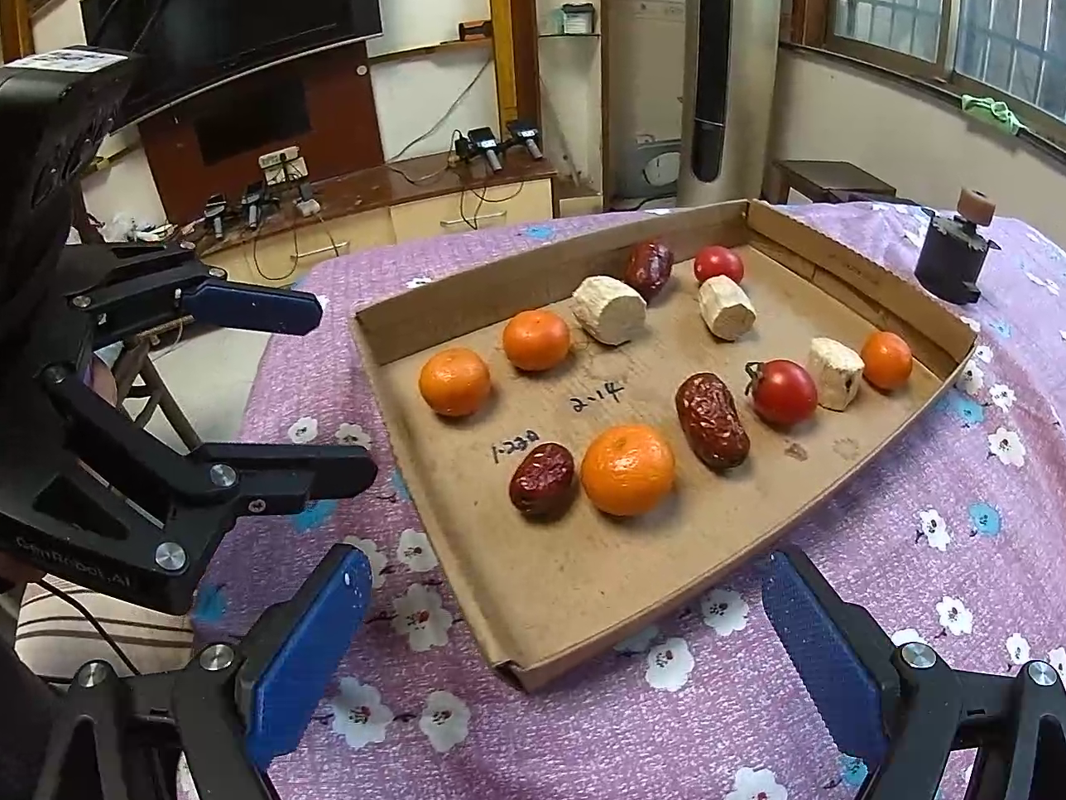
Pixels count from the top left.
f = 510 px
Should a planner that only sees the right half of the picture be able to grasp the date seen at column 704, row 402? yes
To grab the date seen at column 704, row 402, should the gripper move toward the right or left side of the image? right
